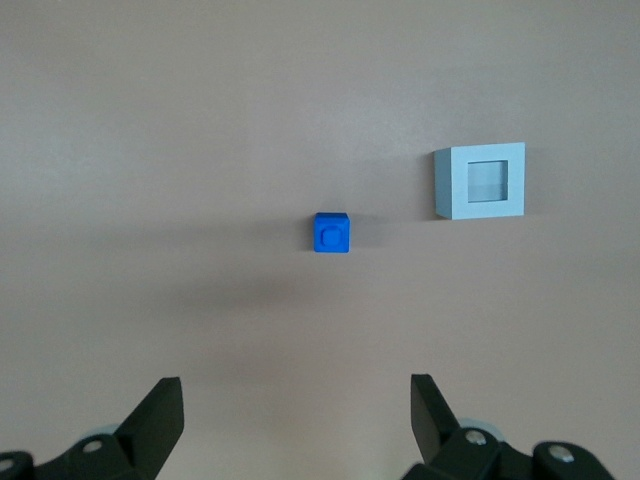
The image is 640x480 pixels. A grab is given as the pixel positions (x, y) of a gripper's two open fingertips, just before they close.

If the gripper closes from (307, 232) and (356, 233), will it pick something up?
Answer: Yes

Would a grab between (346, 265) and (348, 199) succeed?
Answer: Yes

